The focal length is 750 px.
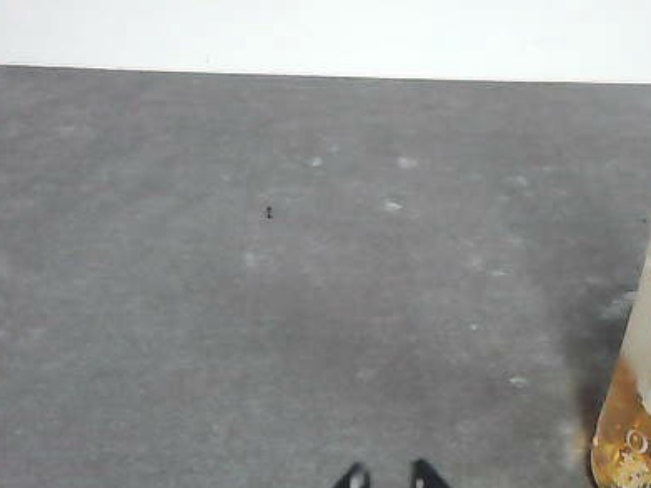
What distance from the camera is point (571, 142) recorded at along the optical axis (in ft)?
1.902

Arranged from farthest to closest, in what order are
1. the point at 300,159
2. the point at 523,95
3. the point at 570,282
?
the point at 523,95, the point at 300,159, the point at 570,282

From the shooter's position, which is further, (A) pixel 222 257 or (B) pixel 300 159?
(B) pixel 300 159

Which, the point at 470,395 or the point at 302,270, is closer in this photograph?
the point at 470,395

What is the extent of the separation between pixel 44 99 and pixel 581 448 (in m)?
0.525

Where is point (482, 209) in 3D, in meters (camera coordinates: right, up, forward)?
(0.100, 0.023, 0.478)

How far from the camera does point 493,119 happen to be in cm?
62.4

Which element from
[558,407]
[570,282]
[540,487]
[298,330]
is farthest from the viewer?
[570,282]

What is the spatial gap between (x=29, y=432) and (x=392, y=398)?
5.66 inches

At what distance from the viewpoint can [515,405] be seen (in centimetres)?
31.1

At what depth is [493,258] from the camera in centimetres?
42.2

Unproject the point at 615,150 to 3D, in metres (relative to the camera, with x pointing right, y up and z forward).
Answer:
(0.220, 0.071, 0.566)

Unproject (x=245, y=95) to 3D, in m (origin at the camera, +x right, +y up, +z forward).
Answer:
(-0.067, 0.125, 0.665)

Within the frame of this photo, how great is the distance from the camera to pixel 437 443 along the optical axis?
0.292 meters

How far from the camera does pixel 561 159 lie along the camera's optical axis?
549mm

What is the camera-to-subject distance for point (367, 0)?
0.688 metres

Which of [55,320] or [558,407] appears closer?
[558,407]

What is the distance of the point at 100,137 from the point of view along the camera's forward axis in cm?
57.4

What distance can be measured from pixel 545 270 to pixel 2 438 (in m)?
0.276

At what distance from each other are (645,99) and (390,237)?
36.1 cm

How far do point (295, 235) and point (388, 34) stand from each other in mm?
326

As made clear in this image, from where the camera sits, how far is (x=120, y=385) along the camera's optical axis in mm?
326

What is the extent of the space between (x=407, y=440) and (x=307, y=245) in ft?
0.545
